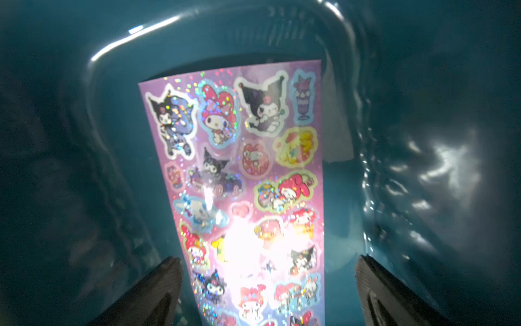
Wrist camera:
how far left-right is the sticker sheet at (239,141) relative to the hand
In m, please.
left: 0.014 m
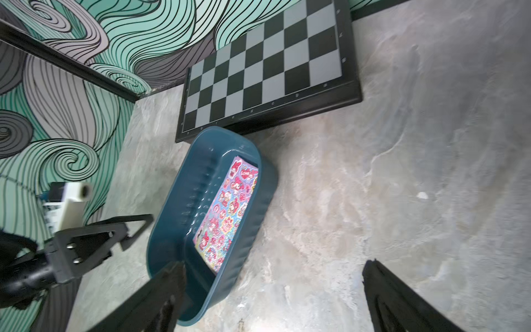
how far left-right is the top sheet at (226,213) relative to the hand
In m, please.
left: 0.077 m
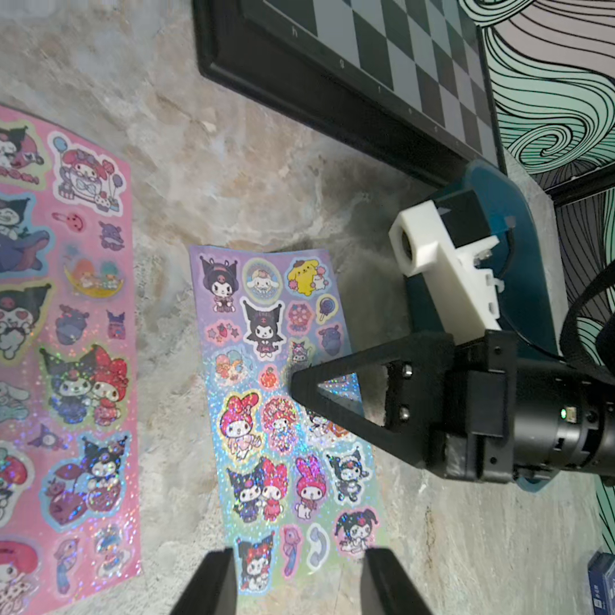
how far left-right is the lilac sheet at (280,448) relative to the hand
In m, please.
left: 0.011 m
